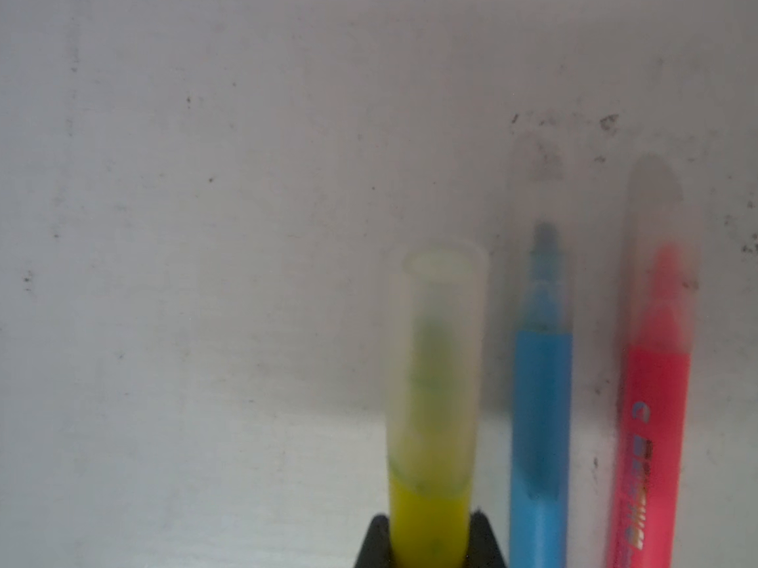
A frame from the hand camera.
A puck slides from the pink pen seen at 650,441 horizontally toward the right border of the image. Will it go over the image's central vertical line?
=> No.
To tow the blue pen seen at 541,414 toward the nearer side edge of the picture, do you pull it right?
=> Yes.
